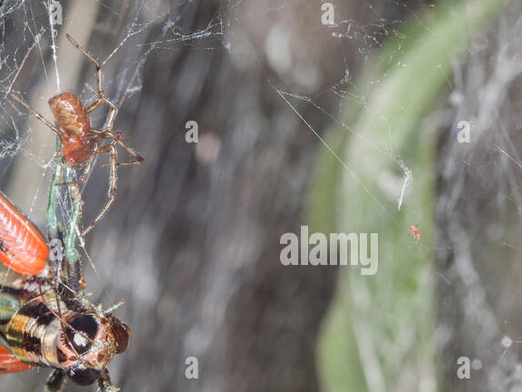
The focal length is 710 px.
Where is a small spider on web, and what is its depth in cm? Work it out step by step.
Position in the image: (85, 138)
Opposite edges: (69, 34), (97, 223)
Apparent size = sqrt((97 - 69)^2 + (223 - 34)^2) = 191 px
Actual size ≈ 1.0 cm
Distance = focal length * actual size / apparent size = 710 * 1.0 / 191 = 3.7 cm
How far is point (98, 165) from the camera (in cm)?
3.9
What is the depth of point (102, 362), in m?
0.04
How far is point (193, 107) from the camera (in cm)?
4.0
